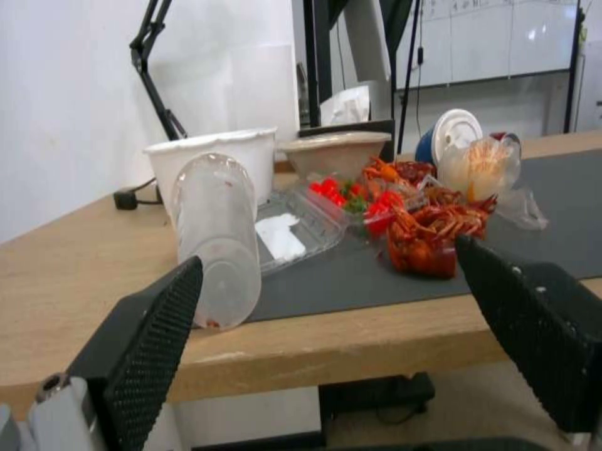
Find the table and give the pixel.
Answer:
(329, 254)

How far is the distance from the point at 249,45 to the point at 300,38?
2.07m

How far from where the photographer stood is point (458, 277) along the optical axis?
25.1 cm

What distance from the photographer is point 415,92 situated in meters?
2.84

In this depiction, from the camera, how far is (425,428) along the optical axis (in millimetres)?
1075

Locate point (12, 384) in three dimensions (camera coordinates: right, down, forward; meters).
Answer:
(-0.193, 0.075, 0.199)

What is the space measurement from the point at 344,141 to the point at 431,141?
16.6cm

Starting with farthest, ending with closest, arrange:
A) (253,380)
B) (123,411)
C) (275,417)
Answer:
1. (275,417)
2. (253,380)
3. (123,411)

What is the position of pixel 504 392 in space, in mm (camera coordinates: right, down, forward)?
(767, 459, 1166)

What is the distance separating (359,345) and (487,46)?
2937mm

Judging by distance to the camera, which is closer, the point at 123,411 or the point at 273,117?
the point at 123,411

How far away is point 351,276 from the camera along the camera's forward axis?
0.894 feet

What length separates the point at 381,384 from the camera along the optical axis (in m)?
1.15

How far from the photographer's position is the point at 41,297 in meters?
0.30

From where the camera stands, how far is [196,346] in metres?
0.21

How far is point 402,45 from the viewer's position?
243.1cm

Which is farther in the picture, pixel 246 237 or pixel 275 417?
pixel 275 417

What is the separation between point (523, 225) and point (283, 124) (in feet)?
1.86
